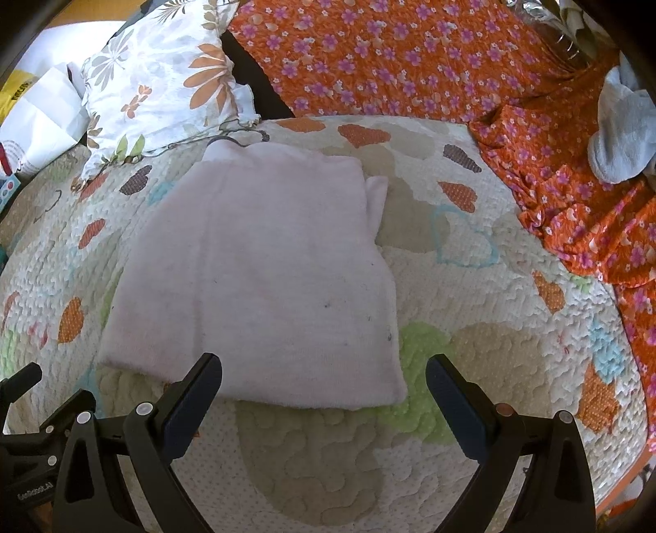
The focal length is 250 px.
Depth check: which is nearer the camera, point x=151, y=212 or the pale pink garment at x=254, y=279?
the pale pink garment at x=254, y=279
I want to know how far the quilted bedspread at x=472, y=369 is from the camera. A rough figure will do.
17 cm
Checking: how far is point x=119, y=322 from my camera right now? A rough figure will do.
13 cm
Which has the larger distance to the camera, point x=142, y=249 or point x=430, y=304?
point x=430, y=304
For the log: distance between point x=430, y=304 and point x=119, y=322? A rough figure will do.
24 cm
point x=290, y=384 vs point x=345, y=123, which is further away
point x=345, y=123
